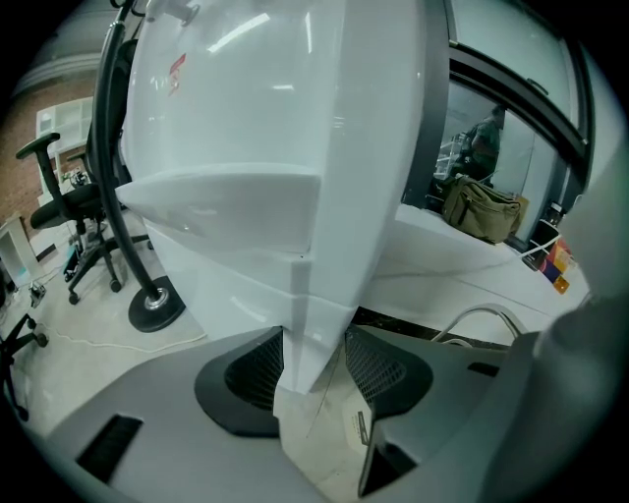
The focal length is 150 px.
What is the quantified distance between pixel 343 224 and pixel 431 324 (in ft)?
1.74

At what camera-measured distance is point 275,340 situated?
9.2 centimetres

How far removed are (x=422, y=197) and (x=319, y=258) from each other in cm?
55.4

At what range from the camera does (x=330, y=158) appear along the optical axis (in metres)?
0.06

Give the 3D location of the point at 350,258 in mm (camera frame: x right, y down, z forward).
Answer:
(19, 3, 73)

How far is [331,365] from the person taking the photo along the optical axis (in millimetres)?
362

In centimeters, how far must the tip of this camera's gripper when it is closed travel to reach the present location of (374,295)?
34.7

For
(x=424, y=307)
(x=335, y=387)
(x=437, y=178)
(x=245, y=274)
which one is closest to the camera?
(x=245, y=274)

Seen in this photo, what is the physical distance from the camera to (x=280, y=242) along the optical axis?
8.4 cm

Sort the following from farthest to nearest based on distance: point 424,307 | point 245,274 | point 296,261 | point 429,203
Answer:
point 429,203, point 424,307, point 245,274, point 296,261

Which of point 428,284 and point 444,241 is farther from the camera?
point 428,284

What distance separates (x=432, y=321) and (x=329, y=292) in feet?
1.63

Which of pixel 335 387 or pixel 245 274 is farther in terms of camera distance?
pixel 335 387

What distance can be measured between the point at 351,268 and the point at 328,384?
419 millimetres

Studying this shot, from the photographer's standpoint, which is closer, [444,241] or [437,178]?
[444,241]

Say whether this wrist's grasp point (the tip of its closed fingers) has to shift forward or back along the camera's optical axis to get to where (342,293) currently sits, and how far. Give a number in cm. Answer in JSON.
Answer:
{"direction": "back", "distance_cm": 2.5}

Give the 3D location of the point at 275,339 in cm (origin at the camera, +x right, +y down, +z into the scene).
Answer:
(-2.6, 6.0, 9.3)

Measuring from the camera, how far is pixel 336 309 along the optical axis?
0.09 m

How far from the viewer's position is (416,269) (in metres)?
0.33

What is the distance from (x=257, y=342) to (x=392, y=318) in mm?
470

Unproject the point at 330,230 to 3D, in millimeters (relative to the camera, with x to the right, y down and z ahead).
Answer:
(8, -11, 71)

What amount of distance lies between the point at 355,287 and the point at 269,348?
6.7cm

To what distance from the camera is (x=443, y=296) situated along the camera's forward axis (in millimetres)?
321

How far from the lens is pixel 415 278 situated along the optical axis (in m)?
0.34

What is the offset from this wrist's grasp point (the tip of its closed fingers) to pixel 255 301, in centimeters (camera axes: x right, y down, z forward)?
(-5.5, -1.4, 0.2)

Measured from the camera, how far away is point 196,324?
393 mm

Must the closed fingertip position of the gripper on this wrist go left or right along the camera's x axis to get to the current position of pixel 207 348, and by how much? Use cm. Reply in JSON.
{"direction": "left", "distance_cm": 6.6}
